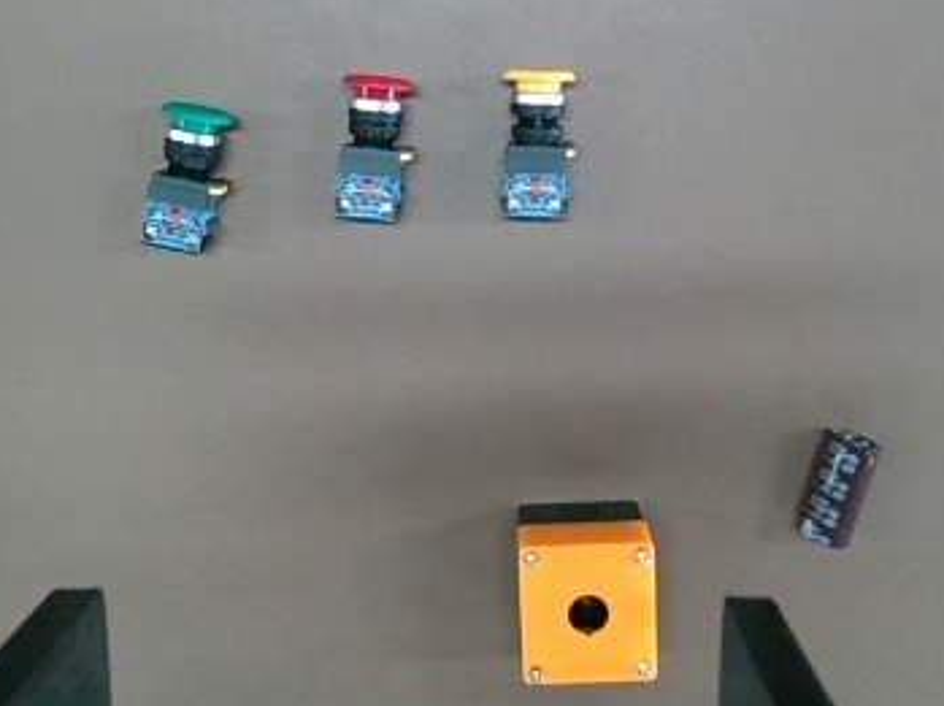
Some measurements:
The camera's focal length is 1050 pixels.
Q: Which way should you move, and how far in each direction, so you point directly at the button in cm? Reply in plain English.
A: Approximately 15.2cm to the left and 4.8cm up.
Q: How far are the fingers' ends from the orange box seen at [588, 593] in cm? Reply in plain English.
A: Estimated at 41.7cm.
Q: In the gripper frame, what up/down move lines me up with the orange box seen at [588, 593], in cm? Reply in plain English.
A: Move the gripper 17.2cm down.
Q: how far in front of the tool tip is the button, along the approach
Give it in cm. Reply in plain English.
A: Roughly 41.3cm.
